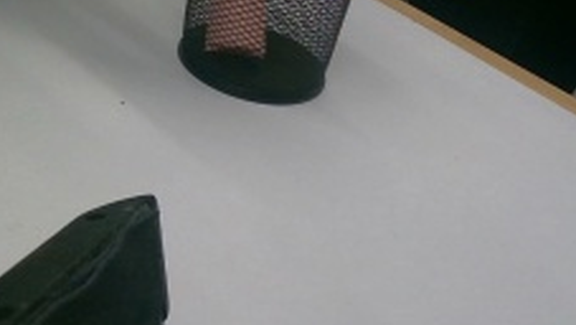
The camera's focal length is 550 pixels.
The z-distance from the camera to point 222,145 is 252 millimetres.
The estimated depth of point 239,257 from the camera is 201 millimetres.
In camera coordinates, point 369,300 has a depth of 196 millimetres.
The camera is separated from point 13,21 by 295 millimetres.
Point 567,13 appears at a camera distance of 1534 millimetres.
